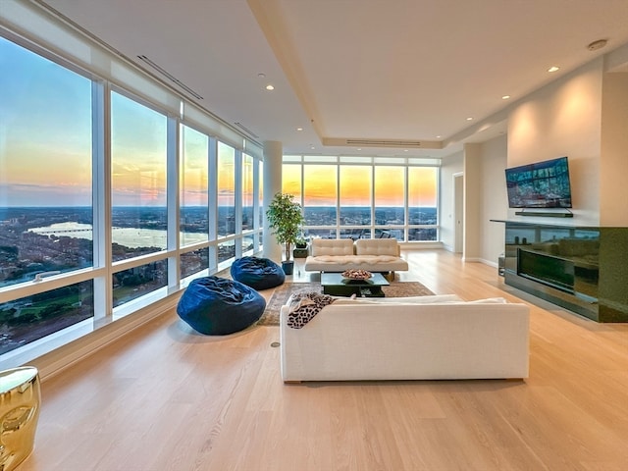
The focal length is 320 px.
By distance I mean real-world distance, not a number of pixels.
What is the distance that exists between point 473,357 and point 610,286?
283cm

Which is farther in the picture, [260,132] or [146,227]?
[260,132]

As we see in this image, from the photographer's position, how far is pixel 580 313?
4.32 meters

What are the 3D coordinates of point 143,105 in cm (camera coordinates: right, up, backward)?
(-229, 175, -436)

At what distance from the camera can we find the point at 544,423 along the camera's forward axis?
2.16 m

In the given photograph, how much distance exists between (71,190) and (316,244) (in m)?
4.57

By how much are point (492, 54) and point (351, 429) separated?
4.49 meters

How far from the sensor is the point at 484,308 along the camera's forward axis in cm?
262

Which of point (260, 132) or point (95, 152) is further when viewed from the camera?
point (260, 132)

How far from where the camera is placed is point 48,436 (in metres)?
2.06

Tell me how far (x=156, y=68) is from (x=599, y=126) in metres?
5.55

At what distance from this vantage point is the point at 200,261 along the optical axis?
240 inches

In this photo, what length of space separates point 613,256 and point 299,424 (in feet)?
14.3

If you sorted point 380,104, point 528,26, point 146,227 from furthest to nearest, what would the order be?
point 380,104
point 146,227
point 528,26

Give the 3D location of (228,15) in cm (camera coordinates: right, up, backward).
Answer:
(-75, 191, -281)

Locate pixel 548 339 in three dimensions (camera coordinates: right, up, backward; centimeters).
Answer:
(258, -114, -357)

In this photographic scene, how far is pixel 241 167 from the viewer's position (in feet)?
26.2

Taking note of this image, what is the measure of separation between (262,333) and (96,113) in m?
3.04

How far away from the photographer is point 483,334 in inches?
103

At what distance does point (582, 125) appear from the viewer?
14.3ft

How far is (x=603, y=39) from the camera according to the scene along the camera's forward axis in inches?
146

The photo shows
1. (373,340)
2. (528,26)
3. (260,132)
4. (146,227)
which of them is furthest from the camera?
(260,132)

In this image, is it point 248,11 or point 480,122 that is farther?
point 480,122
